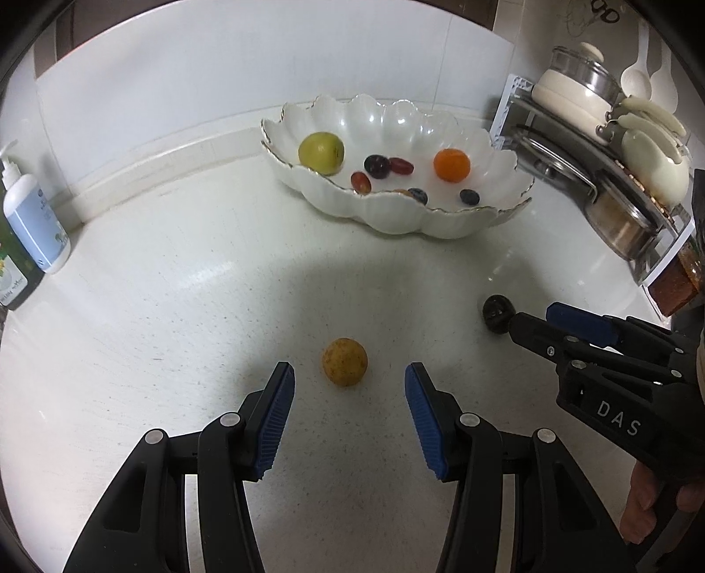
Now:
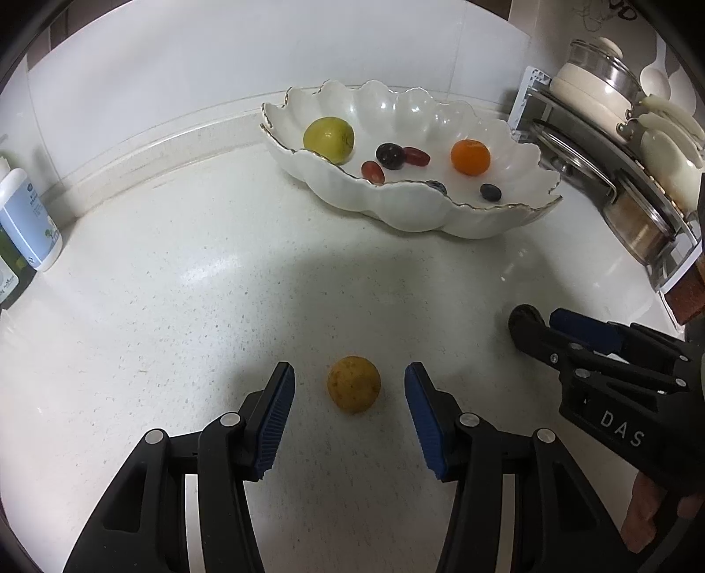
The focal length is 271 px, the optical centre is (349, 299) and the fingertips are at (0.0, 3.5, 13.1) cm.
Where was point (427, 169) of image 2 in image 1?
[411, 177]
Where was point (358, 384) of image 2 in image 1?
[348, 360]
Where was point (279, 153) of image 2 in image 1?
[278, 166]
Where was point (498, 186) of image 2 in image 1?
[477, 191]
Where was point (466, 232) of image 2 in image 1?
[442, 234]
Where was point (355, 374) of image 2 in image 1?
[345, 351]
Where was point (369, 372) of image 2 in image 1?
[357, 350]
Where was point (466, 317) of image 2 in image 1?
[445, 308]
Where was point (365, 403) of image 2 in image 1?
[355, 376]
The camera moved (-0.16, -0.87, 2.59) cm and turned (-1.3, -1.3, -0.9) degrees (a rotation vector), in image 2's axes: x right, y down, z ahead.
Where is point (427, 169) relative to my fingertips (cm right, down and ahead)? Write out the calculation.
Match in image 1: (411, 177)
Lens distortion: too large to triangulate
Depth by eye ≈ 25.8 cm
Right of the camera ≈ 8.4 cm
Down from the camera ≈ -13.9 cm
Offset = (right, down, depth) − fingertips = (8.4, -13.9, 25.8) − (0.0, 3.5, 13.1) = (8.4, -17.4, 12.7) cm
Between the fingers? no
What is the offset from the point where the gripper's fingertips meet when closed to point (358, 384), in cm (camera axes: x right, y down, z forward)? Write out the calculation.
Match in image 1: (348, 360)
Lens distortion: too large to triangulate
Depth by eye ≈ 12.0 cm
Right of the camera = (x − centre x) × depth / focal length = (358 − 349) × 12.0 / 271 = 0.4 cm
Down from the camera = (y − centre y) × depth / focal length = (384 − 299) × 12.0 / 271 = 3.8 cm
Offset = (right, down, depth) − fingertips = (0.4, 3.8, 12.0) − (0.0, 3.5, 13.1) = (0.4, 0.3, -1.1) cm
Between the fingers? yes
